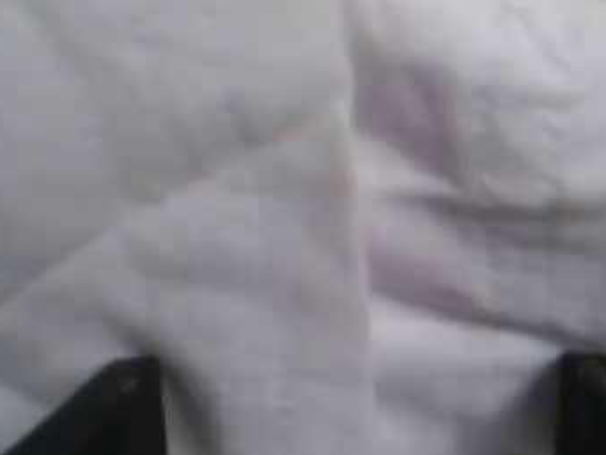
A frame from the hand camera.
1. I need to know if the surface at 544,293 is closer than 8 centimeters to the camera.
No.
2. Looking at this photo, what's the depth of the white T-shirt at 146,121 (cm)?
10.0 centimeters.
3. Depth to the surface at 559,395, please. I need it in cm.
11.9 centimeters.
4. Let me check the distance from the surface at 403,358 to the white T-shirt at 146,121. I need it in cm.
4.6 centimeters.
5. How far back from the lens is the surface at 456,190 (cm)?
10.2 centimeters.
6. I'm checking: the surface at 144,330 further than 30 centimeters from the camera?
No.
